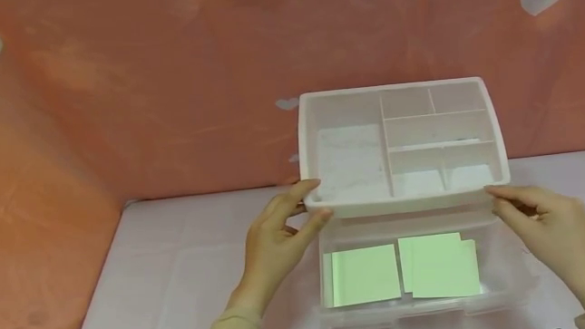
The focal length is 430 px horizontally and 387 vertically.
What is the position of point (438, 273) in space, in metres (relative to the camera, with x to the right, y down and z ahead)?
(0.163, 0.140, 0.466)

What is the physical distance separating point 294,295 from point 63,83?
0.413m

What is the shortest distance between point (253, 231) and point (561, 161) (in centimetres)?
57.3

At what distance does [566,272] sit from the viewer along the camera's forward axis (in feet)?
1.102

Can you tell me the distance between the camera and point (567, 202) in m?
0.346

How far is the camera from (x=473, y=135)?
52.4 centimetres

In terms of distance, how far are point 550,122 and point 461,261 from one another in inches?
13.77

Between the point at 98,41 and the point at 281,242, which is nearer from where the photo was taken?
the point at 281,242

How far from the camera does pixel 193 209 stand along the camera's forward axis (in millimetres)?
840

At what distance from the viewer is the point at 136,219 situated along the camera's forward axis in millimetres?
832

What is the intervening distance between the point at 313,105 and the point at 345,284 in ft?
0.815

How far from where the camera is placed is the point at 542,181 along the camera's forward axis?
26.53 inches

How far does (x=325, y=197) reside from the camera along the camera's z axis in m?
0.518

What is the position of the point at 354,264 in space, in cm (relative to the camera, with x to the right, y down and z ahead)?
(7.1, 13.2, 50.5)

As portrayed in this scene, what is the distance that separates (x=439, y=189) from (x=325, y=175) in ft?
0.473

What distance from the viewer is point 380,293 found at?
0.472 metres

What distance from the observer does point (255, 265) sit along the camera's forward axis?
470 millimetres

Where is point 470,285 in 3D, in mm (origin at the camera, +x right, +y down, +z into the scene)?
(196, 152, 448)

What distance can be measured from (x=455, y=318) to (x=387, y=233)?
0.195 metres
